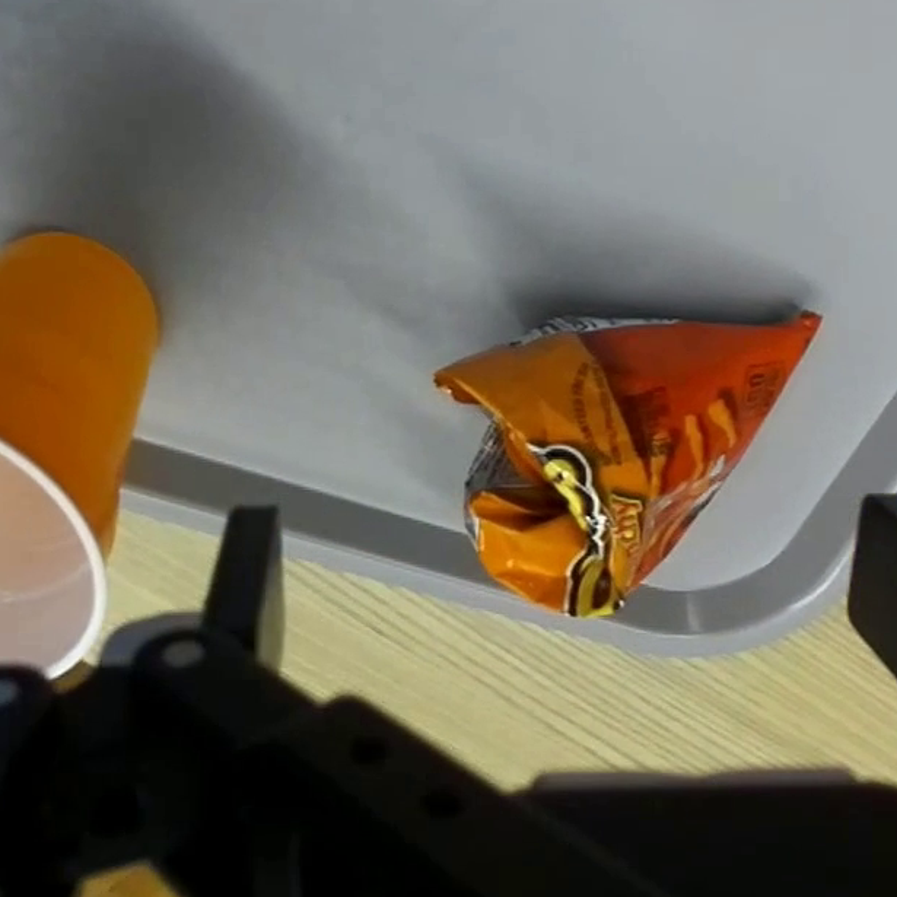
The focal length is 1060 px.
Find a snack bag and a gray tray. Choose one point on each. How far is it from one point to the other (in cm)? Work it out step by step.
Snack bag: at (636, 442), depth ≈ 28.4 cm
Gray tray: at (563, 69), depth ≈ 28.8 cm
Gap in the image plane ≈ 10.3 cm
Depth gap = 28.8 - 28.4 = 0.4 cm
Total distance = √(gap in the image plane² + depth gap²) = √(10.3² + 0.4²) = 10.3 cm
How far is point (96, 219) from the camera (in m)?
0.33
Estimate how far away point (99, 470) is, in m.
0.26
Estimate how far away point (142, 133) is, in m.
0.31
